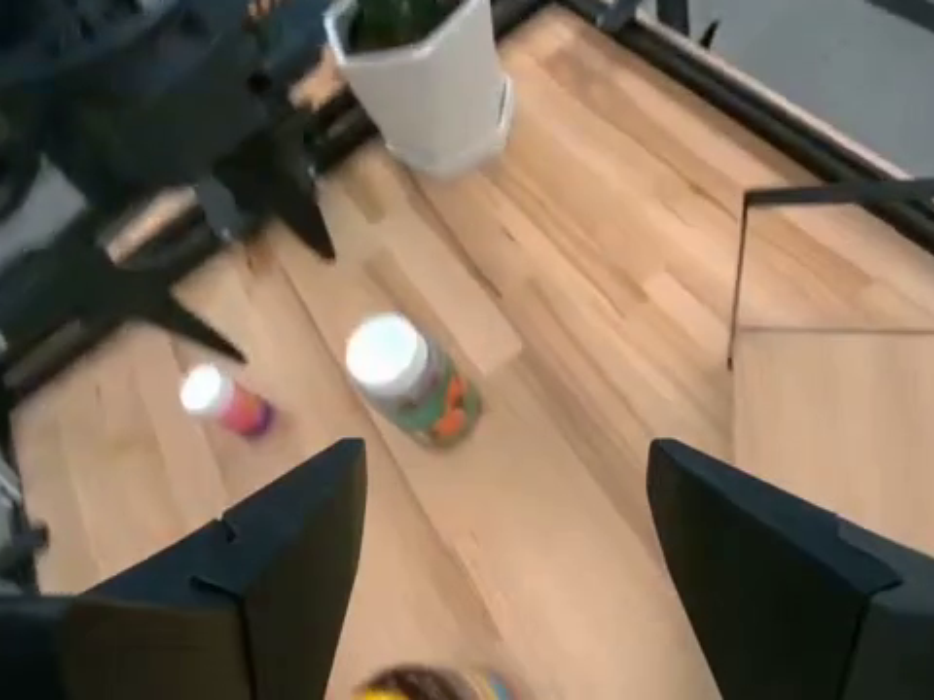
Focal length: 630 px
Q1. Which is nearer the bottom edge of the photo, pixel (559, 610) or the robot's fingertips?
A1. pixel (559, 610)

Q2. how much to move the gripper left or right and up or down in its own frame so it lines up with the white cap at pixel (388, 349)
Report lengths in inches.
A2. left by 2.1 in, down by 3.1 in

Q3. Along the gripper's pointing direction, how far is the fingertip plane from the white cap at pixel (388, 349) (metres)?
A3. approx. 0.277 m

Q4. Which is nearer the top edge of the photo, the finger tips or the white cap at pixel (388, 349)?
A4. the white cap at pixel (388, 349)

